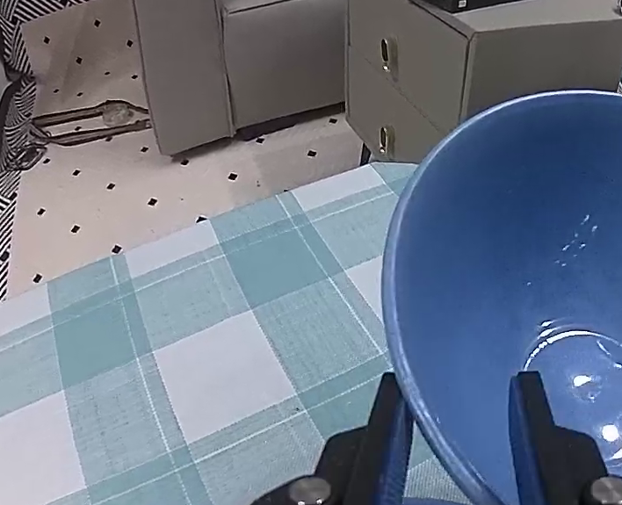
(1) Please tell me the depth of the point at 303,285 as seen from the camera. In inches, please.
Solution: 15.4 in.
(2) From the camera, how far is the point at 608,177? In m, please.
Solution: Approximately 0.176 m.
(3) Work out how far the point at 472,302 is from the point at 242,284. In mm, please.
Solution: approx 254 mm
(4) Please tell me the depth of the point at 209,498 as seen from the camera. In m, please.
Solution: That's 0.285 m.
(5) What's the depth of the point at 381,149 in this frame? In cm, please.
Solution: I'd say 99.7 cm.
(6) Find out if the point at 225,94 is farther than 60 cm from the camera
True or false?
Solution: True.
